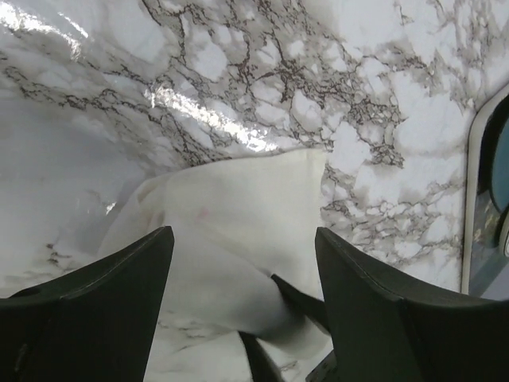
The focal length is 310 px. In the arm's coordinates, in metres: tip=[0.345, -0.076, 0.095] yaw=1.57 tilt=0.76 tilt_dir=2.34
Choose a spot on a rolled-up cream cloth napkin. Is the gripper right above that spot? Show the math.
Rolled-up cream cloth napkin: pixel (242, 216)
Going straight down, the gripper lands at: (181, 187)
Gap right in the image ≈ 0.047 m
Gap up in the image ≈ -0.034 m
Image right, in the arm's axes = (cos(yaw), sin(yaw)) = (cos(1.57), sin(1.57)) = (0.001, 1.000)
Image up, in the arm's axes = (-sin(yaw), cos(yaw)) = (-1.000, 0.001)
Move = gap right × image right + gap up × image up = 0.047 × (0.001, 1.000) + (-0.034) × (-1.000, 0.001) = (0.034, 0.047) m
Goal = tip + move = (0.345, -0.076) + (0.034, 0.047) = (0.379, -0.029) m
Distance to move = √(0.034² + 0.047²) = 0.058 m
Lined up (within 0.02 m)? 0.058 ≥ 0.02, so no
